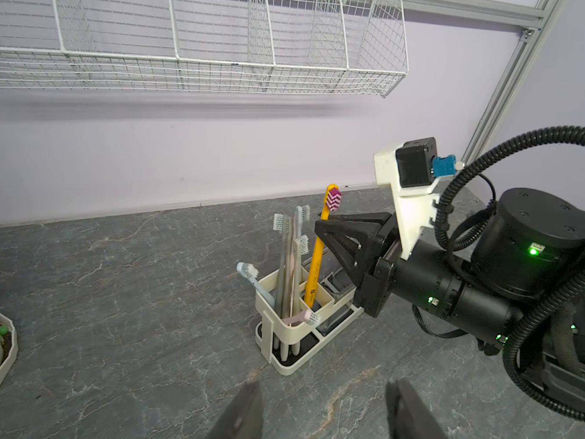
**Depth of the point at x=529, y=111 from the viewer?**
69.2 centimetres.

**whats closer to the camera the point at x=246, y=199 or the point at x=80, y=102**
The point at x=80, y=102.

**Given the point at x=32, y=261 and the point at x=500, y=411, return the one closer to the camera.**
The point at x=500, y=411.

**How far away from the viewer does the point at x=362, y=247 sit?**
27.1 centimetres.

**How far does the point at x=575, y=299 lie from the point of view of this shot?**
18.4 centimetres.

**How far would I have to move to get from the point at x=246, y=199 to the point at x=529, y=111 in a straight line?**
71.6 centimetres.

